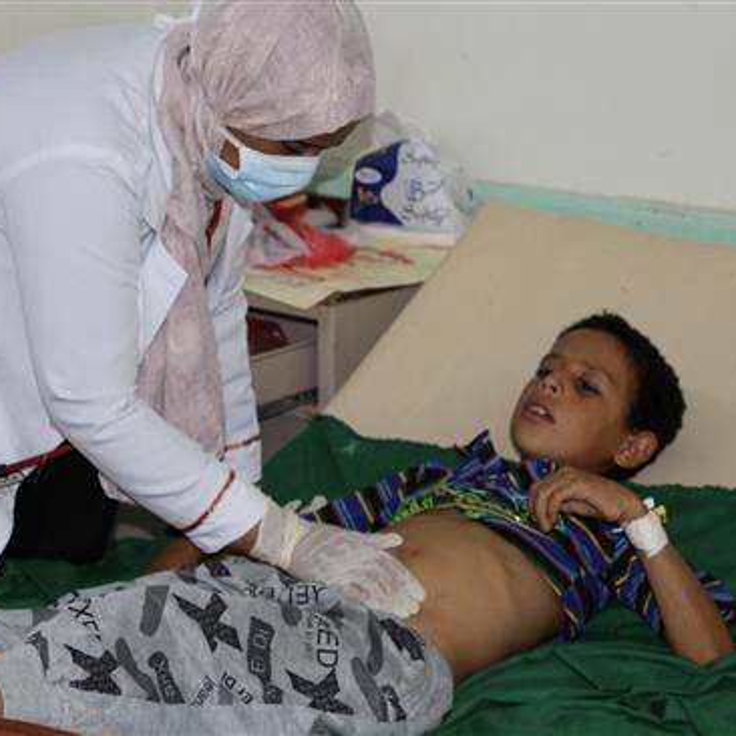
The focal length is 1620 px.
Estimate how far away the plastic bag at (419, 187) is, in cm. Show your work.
Edge pixels: (390, 112), (390, 240)
Real size ≈ 25.5 cm
Size in pixels = 240 - 112 = 128 px
Distance = focal length × real size / size in pixels = 1620 × 25.5 / 128 = 322.7 cm
